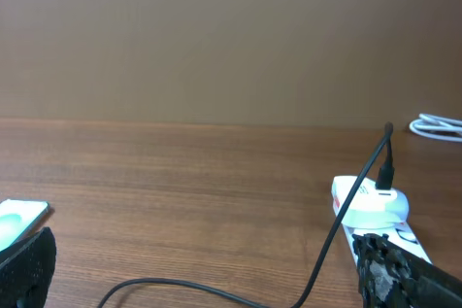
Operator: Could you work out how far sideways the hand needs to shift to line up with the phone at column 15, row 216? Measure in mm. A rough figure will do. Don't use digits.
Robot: left two hundred forty millimetres
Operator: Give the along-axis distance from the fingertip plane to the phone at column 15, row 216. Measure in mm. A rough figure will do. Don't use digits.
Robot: two hundred thirty-five millimetres
